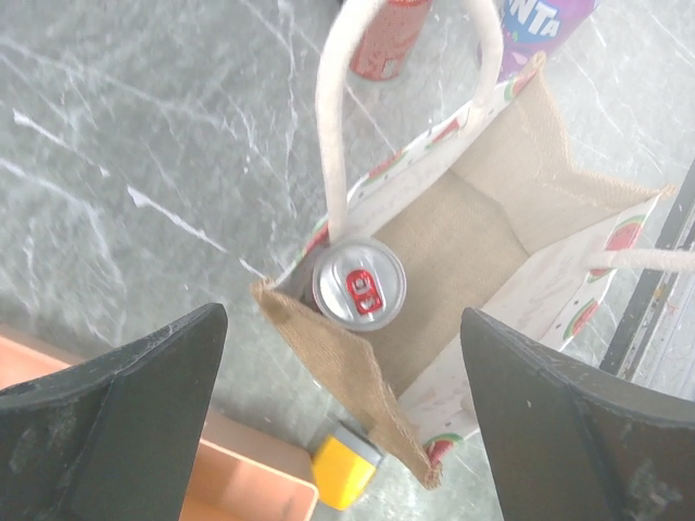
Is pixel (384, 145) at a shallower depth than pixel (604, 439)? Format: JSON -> {"answer": false}
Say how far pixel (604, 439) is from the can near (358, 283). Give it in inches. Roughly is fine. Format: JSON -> {"answer_in": 6}
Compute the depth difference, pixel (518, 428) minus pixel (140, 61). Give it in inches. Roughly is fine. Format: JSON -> {"answer_in": -11}
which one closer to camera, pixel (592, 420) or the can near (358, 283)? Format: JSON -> {"answer": "pixel (592, 420)"}
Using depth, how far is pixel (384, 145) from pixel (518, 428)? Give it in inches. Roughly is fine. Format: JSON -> {"answer_in": 13}
